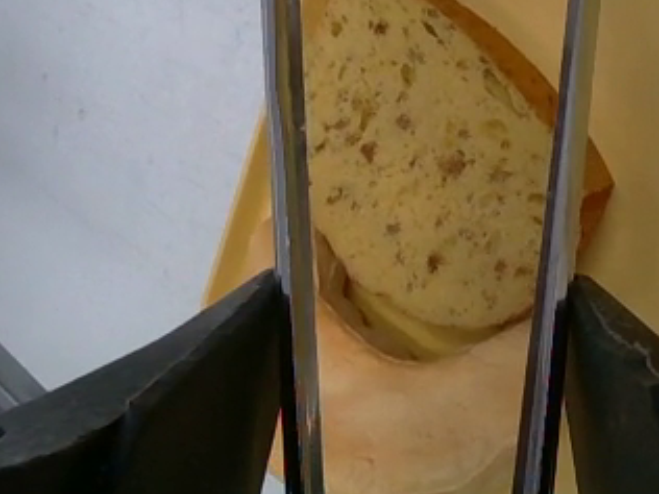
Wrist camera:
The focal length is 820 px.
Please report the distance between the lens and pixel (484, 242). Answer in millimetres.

I'd estimate 219 mm.

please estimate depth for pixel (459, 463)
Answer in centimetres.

Depth: 21.7 cm.

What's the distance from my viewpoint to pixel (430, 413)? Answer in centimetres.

22.4 cm from the camera.

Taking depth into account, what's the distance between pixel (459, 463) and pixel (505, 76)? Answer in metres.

roughly 0.104 m

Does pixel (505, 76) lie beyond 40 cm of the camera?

nope

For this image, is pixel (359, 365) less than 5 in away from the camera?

nope

